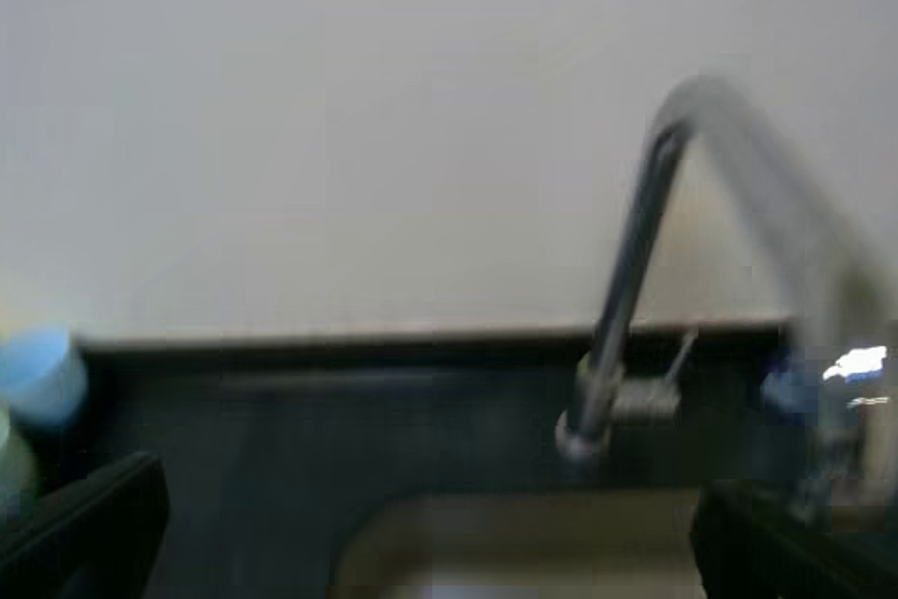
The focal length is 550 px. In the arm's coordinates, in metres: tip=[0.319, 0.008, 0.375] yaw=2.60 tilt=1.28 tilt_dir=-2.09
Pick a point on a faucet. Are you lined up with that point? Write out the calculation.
Faucet: at (631, 250)
Where the gripper would land if it went straight down: below the picture
Gap right in the picture ≈ 0.118 m
Gap up in the picture ≈ 0.242 m
Picture right, in the arm's axes = (cos(yaw), sin(yaw)) = (cos(2.60), sin(2.60)) = (-0.857, 0.516)
Picture up, in the arm's axes = (-sin(yaw), cos(yaw)) = (-0.516, -0.857)
Move = gap right · picture right + gap up · picture up = 0.118 · (-0.857, 0.516) + 0.242 · (-0.516, -0.857) = (-0.226, -0.147) m
Target = tip + move = (0.319, 0.008) + (-0.226, -0.147) = (0.093, -0.139) m
Length of the move = √((-0.226)² + (-0.147)²) = 0.270 m
Lined up (within 0.02 m)? 0.270 ≥ 0.02, so no
